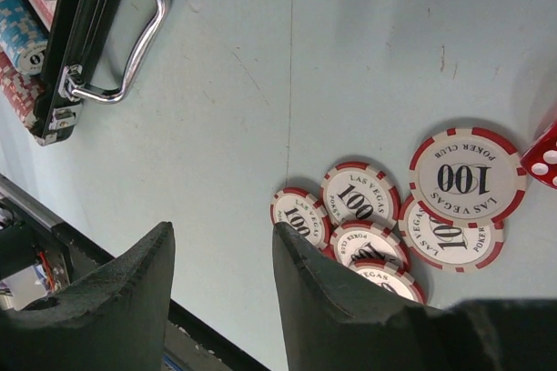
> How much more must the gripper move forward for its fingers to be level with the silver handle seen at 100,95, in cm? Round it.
15 centimetres.
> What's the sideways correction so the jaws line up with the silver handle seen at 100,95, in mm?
Looks like 89 millimetres left.
